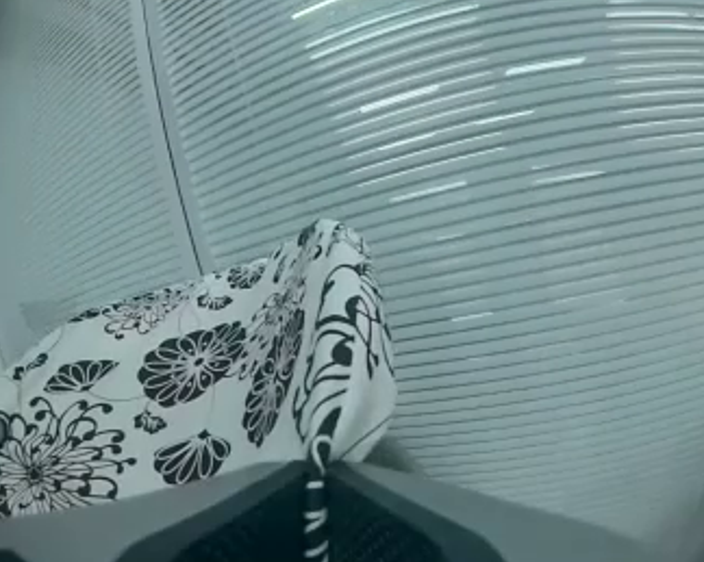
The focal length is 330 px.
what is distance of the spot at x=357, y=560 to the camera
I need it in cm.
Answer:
7.4 centimetres
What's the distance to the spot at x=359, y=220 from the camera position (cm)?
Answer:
46.3 centimetres
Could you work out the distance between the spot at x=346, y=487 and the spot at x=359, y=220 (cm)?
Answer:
40.9 centimetres
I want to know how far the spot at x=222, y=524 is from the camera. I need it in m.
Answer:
0.058 metres
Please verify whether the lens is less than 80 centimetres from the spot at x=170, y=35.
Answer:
yes
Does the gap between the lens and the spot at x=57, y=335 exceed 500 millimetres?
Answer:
no
